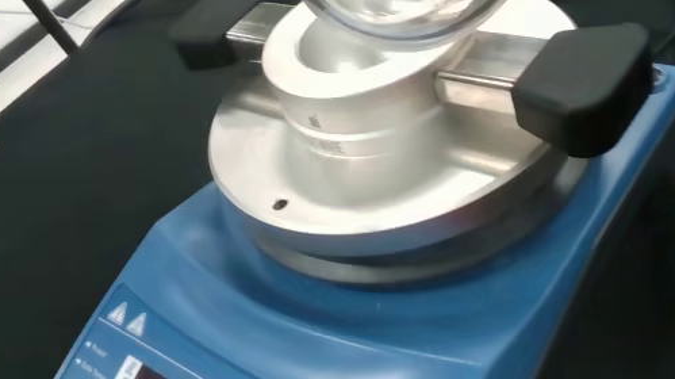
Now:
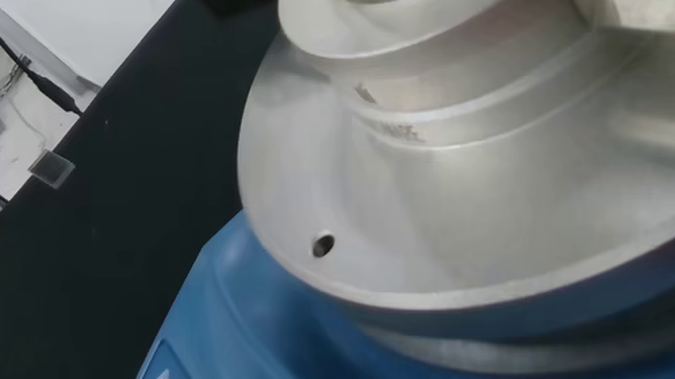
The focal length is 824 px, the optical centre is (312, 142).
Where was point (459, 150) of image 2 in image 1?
[363, 159]
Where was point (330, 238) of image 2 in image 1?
[284, 201]
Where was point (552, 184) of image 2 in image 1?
[414, 177]
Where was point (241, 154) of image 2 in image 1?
[213, 155]
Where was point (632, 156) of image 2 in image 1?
[455, 165]
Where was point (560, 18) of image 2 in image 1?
[427, 94]
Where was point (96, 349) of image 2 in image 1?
[2, 322]
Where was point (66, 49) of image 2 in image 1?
out of view
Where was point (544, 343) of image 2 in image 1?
[399, 263]
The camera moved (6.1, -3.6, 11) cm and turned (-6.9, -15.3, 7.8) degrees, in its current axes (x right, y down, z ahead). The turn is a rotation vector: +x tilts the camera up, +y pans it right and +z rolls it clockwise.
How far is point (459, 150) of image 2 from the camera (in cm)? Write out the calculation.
In image 1: (363, 159)
Lens distortion: small
Corrected for the turn = (363, 159) rotated by (6.9, 15.3, -7.8) degrees = (589, 34)
Parallax in x = 589 − 459 = 130 px
Pixels from centre = 589 − 312 = 277 px
Depth = (focal length × move right − pixels from centre × move ahead) / parallax = (824 × 6.1 − 277 × 11) / 130 = (5026.4 − 3047) / 130 = 1979.4 / 130 = 15.2 cm
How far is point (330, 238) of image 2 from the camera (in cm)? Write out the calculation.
In image 1: (284, 201)
Lens distortion: small
Corrected for the turn = (284, 201) rotated by (6.9, 15.3, -7.8) degrees = (509, 90)
Parallax in x = 509 − 330 = 179 px
Pixels from centre = 509 − 312 = 197 px
Depth = (focal length × move right − pixels from centre × move ahead) / parallax = (824 × 6.1 − 197 × 11) / 179 = (5026.4 − 2167) / 179 = 2859.4 / 179 = 16.0 cm
